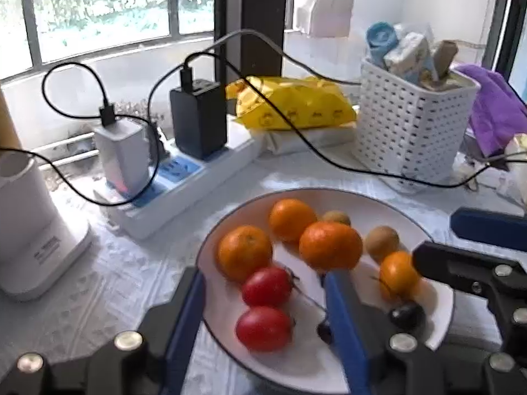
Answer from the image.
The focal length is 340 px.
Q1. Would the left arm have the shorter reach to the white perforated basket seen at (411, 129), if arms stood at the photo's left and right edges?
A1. no

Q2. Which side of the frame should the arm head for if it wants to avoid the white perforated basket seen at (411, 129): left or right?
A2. left

